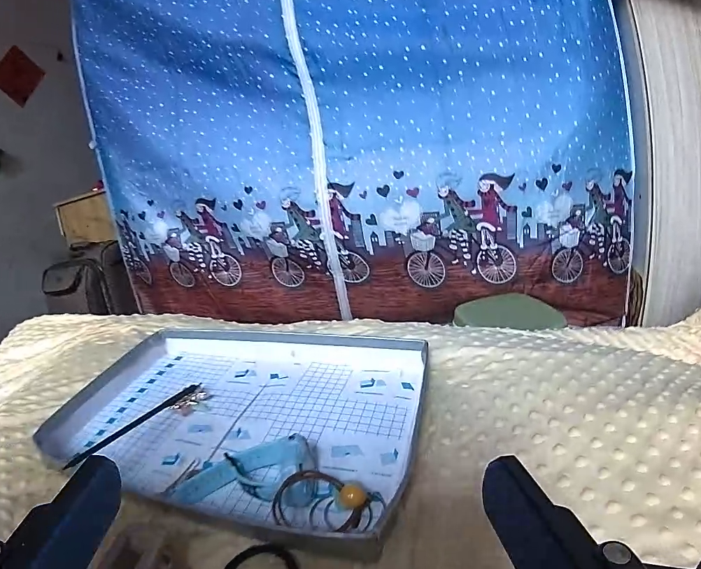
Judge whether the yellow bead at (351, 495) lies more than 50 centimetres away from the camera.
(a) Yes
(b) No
b
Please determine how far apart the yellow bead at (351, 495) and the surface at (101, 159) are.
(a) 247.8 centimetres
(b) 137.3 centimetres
b
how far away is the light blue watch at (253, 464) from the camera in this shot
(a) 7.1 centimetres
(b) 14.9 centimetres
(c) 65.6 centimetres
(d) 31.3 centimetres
d
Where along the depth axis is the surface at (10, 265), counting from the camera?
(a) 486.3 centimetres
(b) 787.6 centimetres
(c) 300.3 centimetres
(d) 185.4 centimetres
d
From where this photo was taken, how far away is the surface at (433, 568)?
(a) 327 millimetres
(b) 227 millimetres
b
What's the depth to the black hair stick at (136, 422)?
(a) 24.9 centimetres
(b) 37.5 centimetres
b
